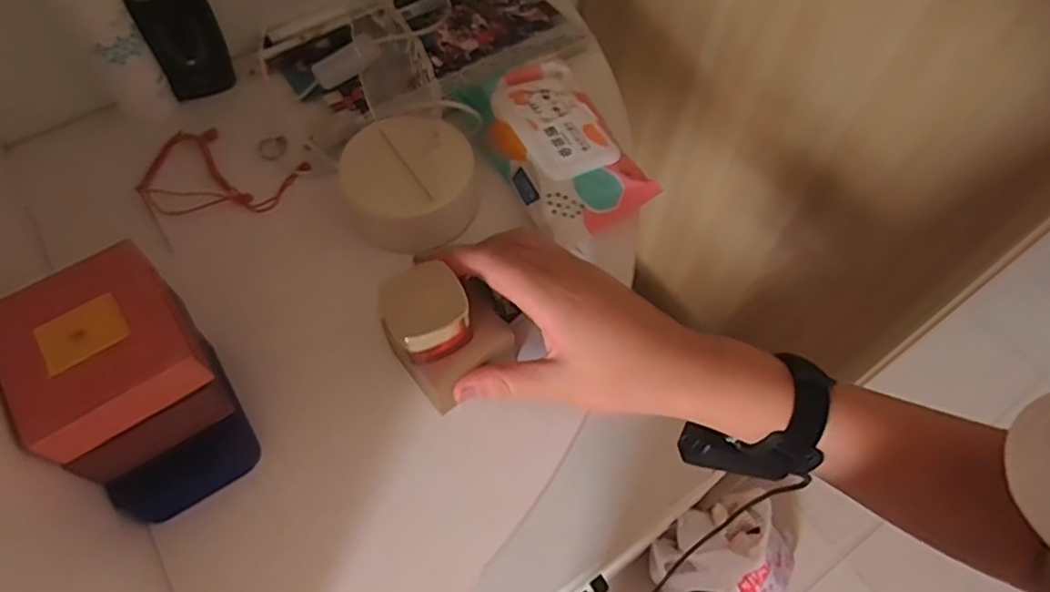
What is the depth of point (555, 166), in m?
0.468
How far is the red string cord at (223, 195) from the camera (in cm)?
49.2
